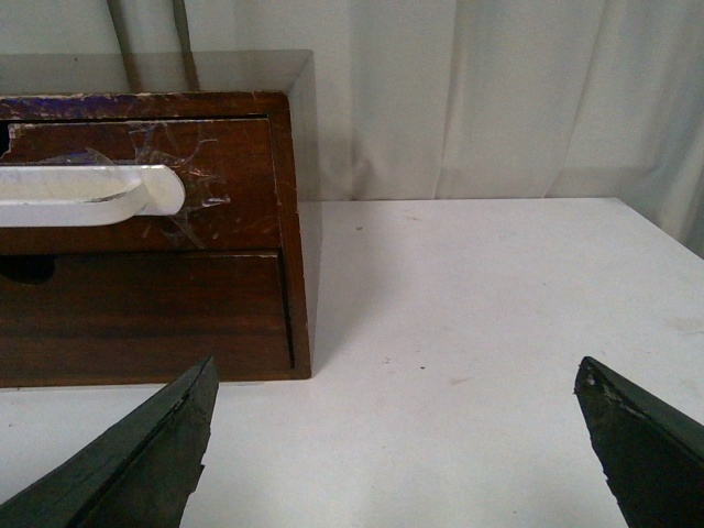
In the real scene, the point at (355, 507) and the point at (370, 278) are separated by 256 mm, point to point.
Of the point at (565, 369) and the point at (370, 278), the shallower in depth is the point at (565, 369).
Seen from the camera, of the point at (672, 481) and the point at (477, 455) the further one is the point at (477, 455).
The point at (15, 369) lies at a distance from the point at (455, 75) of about 536 mm.
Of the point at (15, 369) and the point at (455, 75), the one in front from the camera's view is the point at (15, 369).
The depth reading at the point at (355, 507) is 260 mm.
